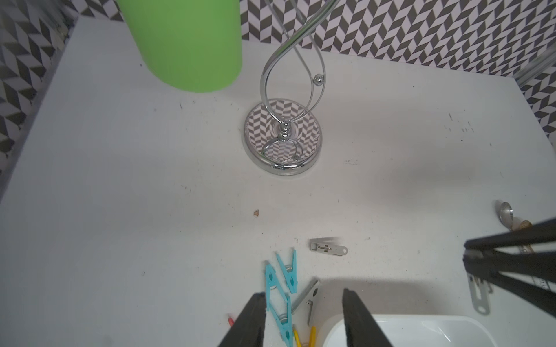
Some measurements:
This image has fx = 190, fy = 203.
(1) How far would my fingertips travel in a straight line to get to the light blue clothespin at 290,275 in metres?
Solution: The light blue clothespin at 290,275 sits 0.209 metres from the gripper's fingertips.
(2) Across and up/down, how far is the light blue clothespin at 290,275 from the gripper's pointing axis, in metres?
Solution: In the end effector's frame, pointing the fingers straight at the light blue clothespin at 290,275 calls for a shift of 0.001 metres right and 0.158 metres down.
